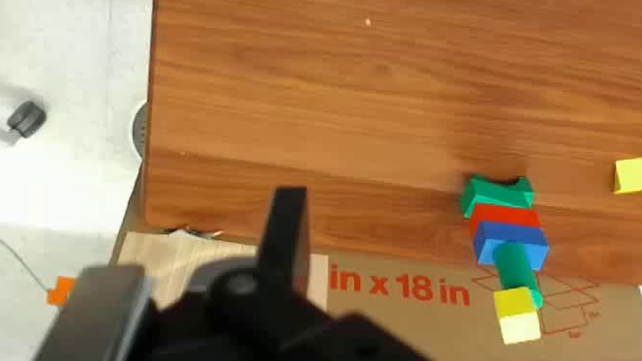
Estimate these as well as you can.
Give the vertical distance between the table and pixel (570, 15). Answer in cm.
Roughly 0.0 cm
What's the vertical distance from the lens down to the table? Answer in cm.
Roughly 61.0 cm
